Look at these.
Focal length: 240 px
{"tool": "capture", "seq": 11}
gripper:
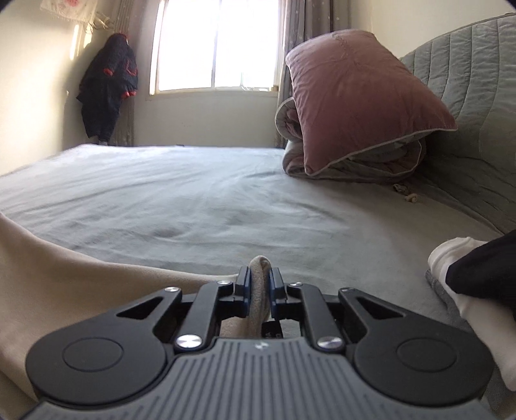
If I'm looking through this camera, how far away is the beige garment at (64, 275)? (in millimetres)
146
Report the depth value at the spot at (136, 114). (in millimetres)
2192
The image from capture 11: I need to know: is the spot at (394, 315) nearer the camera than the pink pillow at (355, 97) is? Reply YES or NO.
YES.
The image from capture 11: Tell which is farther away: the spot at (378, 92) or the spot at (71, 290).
spot at (378, 92)
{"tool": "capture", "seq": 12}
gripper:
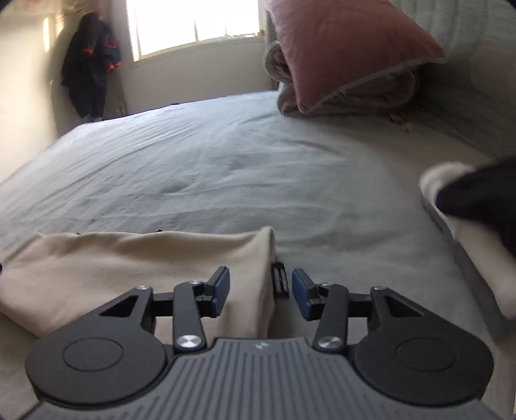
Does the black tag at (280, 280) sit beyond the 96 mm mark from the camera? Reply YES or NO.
YES.
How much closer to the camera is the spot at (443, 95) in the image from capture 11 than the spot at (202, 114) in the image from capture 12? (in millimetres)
290
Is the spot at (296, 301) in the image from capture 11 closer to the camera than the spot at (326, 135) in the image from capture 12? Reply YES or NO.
YES.
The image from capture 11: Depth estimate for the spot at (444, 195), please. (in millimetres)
526
